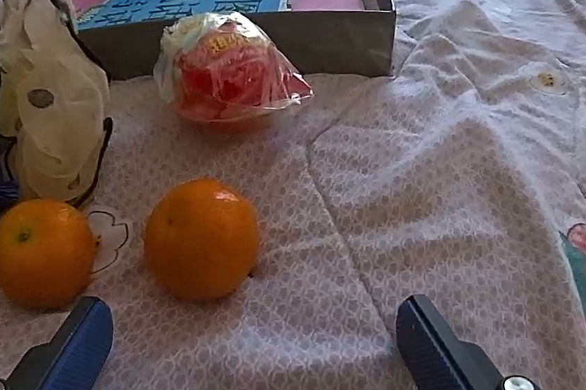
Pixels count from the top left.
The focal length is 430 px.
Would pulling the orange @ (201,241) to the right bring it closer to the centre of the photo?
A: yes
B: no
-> A: yes
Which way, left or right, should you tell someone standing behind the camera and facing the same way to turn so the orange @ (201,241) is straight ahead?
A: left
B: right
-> A: left
